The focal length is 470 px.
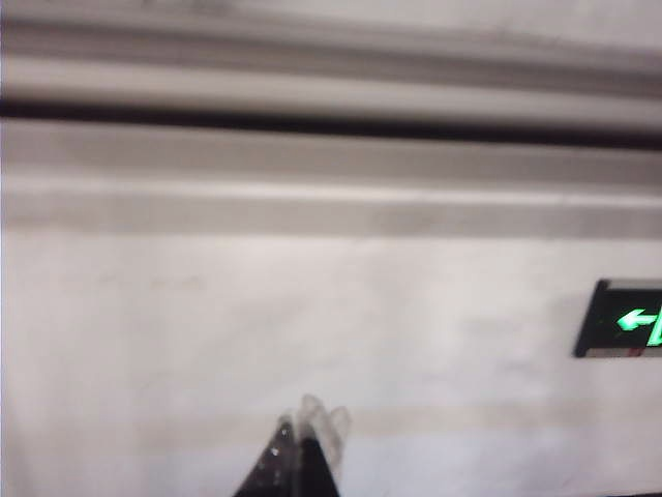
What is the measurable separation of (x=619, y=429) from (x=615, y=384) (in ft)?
0.213

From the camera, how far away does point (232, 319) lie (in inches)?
13.99

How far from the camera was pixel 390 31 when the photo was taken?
0.977 feet

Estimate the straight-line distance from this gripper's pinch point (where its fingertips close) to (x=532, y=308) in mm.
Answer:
350

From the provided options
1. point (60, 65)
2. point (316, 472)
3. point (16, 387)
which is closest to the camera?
point (316, 472)

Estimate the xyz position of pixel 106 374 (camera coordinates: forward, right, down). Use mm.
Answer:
(358, -177, 94)

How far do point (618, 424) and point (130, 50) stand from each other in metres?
0.539

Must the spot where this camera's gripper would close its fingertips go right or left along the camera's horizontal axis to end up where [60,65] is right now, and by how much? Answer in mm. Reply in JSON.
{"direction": "left", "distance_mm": 146}

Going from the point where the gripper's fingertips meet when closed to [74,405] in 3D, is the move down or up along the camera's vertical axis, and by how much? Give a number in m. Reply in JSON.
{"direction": "down", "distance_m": 0.083}

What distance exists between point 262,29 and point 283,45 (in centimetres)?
1.5

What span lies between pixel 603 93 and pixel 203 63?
0.279 metres

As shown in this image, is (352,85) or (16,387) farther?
(16,387)

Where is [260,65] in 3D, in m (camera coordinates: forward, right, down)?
(0.286, -0.048, -0.112)

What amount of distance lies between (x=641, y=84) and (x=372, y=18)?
208mm

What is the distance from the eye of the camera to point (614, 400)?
0.462 m

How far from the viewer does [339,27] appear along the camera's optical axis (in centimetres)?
29.0

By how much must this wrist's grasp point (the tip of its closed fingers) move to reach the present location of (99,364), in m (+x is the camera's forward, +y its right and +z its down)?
(0.259, -0.170, 0.048)

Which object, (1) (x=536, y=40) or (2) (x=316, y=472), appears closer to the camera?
(2) (x=316, y=472)

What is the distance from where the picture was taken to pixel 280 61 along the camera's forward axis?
287 millimetres

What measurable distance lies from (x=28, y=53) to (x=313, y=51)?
0.522 ft

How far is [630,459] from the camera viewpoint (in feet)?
1.671

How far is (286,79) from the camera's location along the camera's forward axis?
0.951ft

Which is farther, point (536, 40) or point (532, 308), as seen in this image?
point (532, 308)

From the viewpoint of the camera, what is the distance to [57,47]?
0.862 feet

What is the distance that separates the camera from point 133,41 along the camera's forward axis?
27.3 cm

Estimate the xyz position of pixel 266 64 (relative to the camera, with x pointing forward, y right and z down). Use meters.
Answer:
(0.286, -0.045, -0.112)

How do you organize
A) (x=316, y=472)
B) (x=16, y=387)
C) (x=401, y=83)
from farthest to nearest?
(x=16, y=387), (x=401, y=83), (x=316, y=472)
